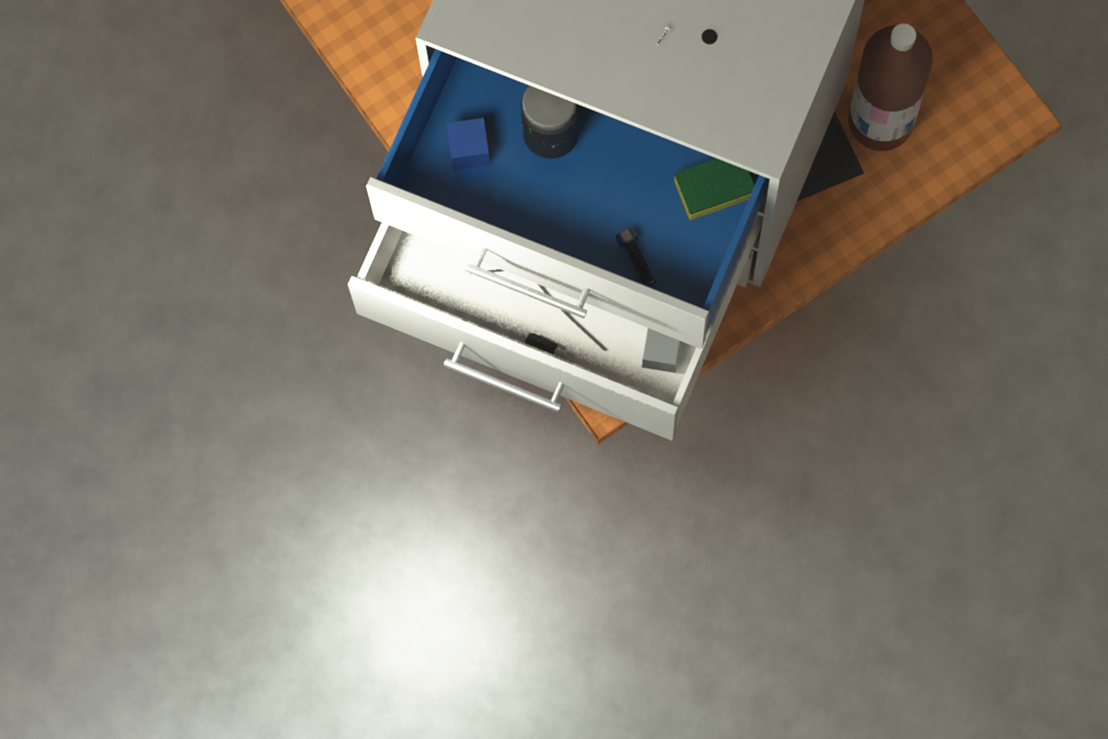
How far does the sponge located at (712, 187) sit from the plug located at (544, 345)? Answer in centimetres. Round it.
30 cm
Please tell me the depth of the bottle located at (890, 86) as seen from the camera. Answer in centimetres. Round it.
367 cm
What distance is point (269, 616) from the camera at? Answer in centimetres. Round it.
449 cm
